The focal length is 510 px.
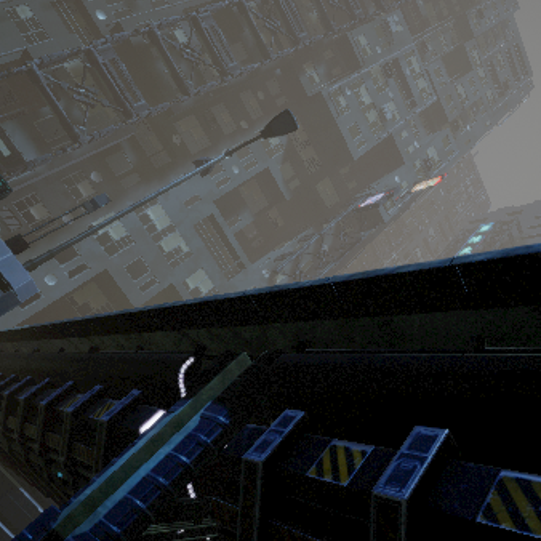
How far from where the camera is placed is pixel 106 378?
8.00 m

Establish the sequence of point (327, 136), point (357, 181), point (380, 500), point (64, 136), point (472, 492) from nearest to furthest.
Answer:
1. point (472, 492)
2. point (380, 500)
3. point (64, 136)
4. point (327, 136)
5. point (357, 181)

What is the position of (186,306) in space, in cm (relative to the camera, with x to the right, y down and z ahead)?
(-98, 45, 650)

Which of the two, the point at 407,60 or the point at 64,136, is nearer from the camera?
the point at 64,136

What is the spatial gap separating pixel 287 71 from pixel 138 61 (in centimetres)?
1271

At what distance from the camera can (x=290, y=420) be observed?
395 cm

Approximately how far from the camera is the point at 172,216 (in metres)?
35.7

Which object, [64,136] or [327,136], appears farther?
[327,136]

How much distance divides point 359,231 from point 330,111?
10390 millimetres

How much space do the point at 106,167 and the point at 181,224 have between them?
570cm

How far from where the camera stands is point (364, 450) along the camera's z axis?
3.33 metres

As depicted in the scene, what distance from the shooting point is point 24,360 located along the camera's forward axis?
1220cm

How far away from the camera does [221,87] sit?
37490 millimetres

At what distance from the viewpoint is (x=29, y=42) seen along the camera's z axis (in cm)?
3226

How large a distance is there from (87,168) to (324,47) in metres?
22.9

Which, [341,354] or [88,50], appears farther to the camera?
[88,50]

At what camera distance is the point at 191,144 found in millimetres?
37427

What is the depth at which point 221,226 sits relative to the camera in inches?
1490

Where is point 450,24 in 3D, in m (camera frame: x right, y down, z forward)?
(21.35, -28.70, 59.26)

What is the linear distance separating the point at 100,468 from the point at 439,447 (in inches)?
180

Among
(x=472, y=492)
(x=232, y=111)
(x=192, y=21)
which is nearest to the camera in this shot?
(x=472, y=492)

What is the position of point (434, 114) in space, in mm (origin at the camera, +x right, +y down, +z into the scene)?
(18121, -16984, 54879)

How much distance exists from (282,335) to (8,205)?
2890cm
